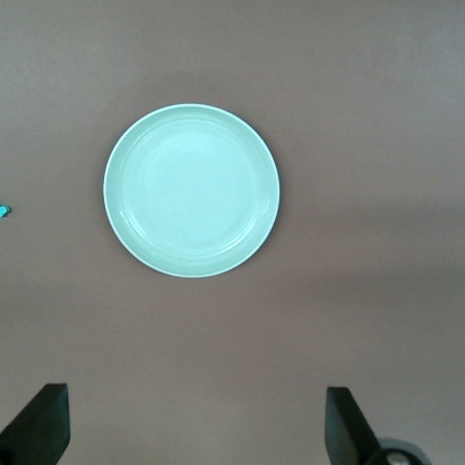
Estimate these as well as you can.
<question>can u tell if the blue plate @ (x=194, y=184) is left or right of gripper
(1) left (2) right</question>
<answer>1</answer>
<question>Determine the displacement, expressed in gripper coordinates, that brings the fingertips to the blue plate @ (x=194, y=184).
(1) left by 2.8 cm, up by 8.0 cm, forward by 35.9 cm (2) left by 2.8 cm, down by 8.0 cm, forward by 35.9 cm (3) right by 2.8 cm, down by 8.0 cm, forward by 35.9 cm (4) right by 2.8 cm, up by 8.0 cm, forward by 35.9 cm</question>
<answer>1</answer>
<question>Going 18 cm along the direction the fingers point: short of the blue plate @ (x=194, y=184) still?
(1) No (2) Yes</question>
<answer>2</answer>
